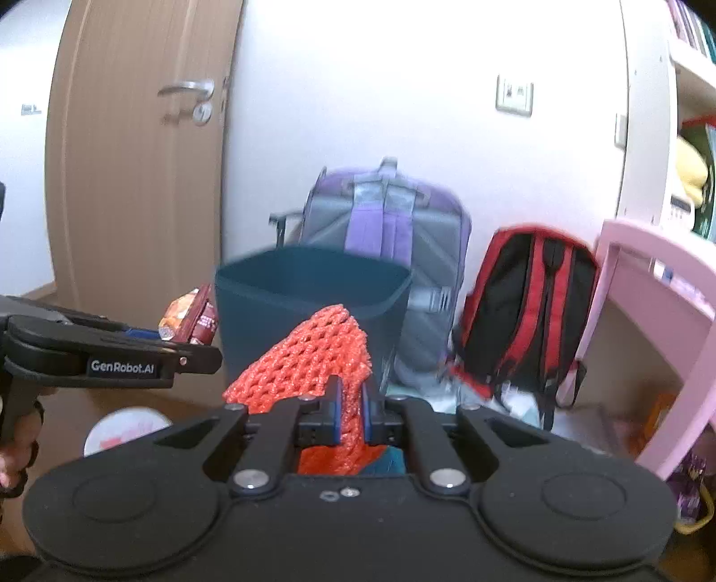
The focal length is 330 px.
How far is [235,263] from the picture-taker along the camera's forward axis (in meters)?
0.427

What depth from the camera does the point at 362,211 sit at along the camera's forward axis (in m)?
0.548

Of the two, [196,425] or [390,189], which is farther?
[390,189]

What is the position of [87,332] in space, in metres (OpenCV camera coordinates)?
(-0.114, 0.012, 0.108)

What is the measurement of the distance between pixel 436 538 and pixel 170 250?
97.9 centimetres

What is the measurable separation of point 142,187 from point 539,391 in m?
1.149

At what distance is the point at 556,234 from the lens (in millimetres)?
592

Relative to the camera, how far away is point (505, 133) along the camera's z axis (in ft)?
1.986

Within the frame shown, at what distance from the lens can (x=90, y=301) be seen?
0.930 meters

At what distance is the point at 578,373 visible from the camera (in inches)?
22.92

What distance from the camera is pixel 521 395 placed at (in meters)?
0.652

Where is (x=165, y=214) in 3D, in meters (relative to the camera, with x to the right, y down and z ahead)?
(-0.523, -0.248, 0.795)

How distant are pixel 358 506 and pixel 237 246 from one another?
37.68 inches

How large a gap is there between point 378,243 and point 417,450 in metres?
0.508

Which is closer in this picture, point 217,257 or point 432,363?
point 432,363

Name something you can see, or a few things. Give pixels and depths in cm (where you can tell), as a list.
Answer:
- round white disc [125, 430]: 68.6 cm
- orange foam fruit net [309, 358]

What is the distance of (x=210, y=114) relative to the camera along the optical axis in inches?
26.75

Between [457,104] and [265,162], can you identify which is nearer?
[457,104]
